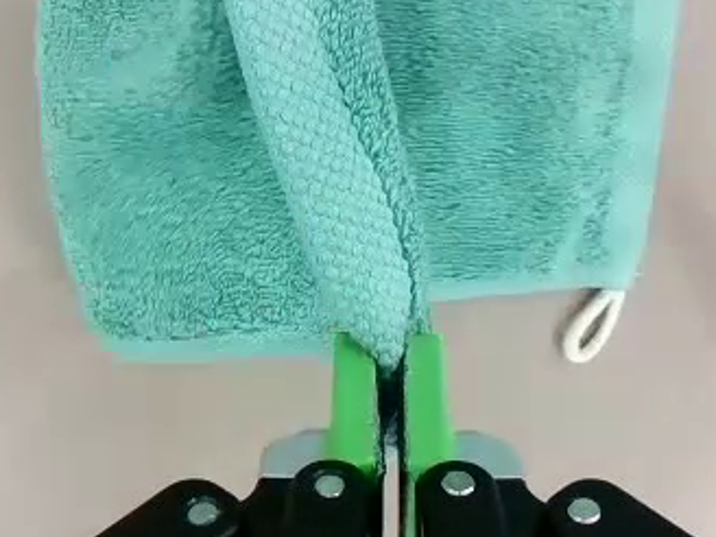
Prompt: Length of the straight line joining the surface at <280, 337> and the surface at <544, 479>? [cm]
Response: 14.4cm.

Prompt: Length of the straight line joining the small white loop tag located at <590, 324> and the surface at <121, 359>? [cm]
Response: 16.6cm.

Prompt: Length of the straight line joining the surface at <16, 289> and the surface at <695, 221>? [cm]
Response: 24.1cm.

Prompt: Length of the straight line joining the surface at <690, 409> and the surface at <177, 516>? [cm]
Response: 27.9cm.

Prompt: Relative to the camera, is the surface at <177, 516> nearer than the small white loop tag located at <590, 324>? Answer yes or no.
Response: Yes.

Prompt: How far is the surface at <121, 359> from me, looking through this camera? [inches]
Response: 9.7in.

